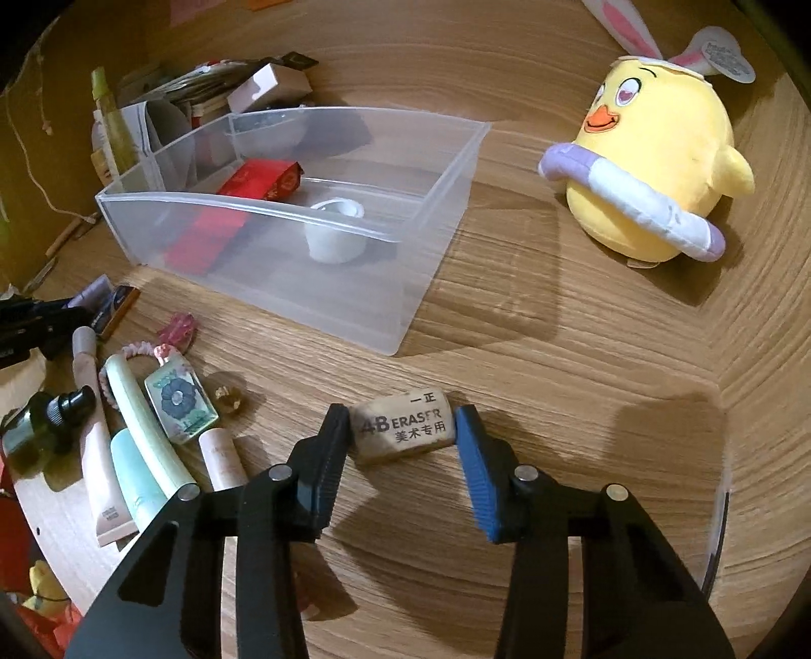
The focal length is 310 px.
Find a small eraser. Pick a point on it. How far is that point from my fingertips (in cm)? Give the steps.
Where the fingertips would meet: pixel (402, 423), depth ≈ 12.9 cm
Small eraser: pixel (404, 424), depth ≈ 11.8 cm
Ahead = object depth − fingertip depth = 11.8 − 12.9 = -1.1 cm
Right of the fingertips ≈ 0.1 cm
Down from the fingertips ≈ -0.3 cm
Straight-line distance = √(ahead² + right² + down²) = √((-1.1)² + 0.1² + (-0.3)²) = 1.1 cm
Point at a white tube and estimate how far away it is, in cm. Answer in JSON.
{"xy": [153, 444], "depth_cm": 9.7}
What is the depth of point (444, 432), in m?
0.117
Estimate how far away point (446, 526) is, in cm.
10.2
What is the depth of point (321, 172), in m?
0.250
